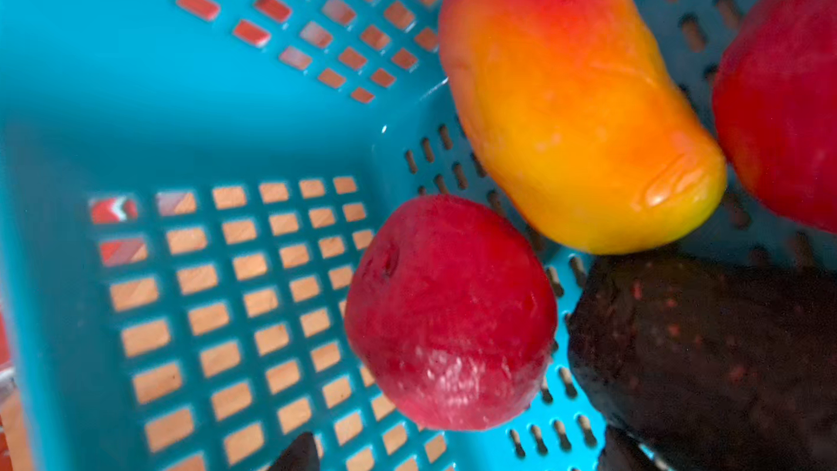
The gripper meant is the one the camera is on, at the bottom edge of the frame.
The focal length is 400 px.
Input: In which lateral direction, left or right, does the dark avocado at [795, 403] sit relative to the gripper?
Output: right
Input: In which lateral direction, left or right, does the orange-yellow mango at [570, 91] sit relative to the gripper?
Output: right
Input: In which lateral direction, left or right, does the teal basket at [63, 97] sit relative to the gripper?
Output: left
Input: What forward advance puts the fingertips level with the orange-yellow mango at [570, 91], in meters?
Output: 0.025
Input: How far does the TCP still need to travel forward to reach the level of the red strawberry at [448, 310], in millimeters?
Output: 13
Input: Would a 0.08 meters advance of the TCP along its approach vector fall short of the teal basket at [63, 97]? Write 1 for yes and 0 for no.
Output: 0
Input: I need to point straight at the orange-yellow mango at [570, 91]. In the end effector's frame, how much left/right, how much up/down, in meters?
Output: 0.024 right, 0.073 up
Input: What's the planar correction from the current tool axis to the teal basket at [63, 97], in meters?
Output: 0.098 left, 0.070 up
